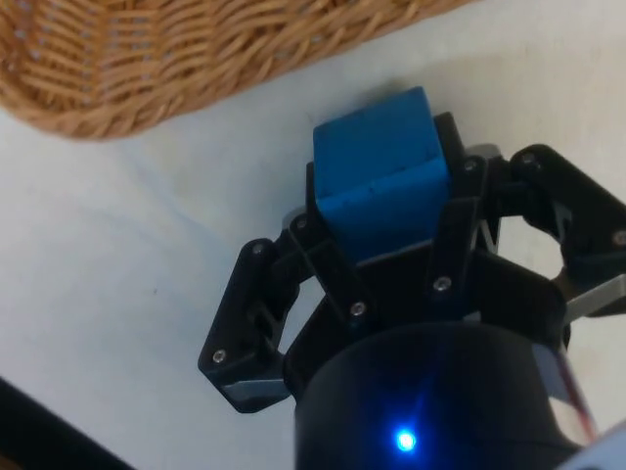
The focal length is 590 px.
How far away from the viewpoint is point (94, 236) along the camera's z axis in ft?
1.14

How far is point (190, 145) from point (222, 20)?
0.10 metres

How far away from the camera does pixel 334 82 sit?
267 millimetres

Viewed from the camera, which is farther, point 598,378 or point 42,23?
point 598,378

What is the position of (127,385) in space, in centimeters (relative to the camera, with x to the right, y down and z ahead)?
(-14.6, 10.9, 46.6)

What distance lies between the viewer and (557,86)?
0.867 ft

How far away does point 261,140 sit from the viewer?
0.957 feet

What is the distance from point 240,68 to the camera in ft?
0.65

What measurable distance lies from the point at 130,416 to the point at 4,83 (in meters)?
0.36

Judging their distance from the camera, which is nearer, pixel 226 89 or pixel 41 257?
pixel 226 89

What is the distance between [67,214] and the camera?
0.34 meters

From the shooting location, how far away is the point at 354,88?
269mm

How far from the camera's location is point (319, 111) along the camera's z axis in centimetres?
27.8

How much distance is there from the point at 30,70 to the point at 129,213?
127mm

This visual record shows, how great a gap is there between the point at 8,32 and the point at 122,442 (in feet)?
1.38

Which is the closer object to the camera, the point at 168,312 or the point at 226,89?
the point at 226,89

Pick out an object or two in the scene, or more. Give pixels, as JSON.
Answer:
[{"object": "blue cube", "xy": [380, 187]}]

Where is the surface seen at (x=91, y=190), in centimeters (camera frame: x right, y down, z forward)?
(-12.0, -3.0, 32.0)
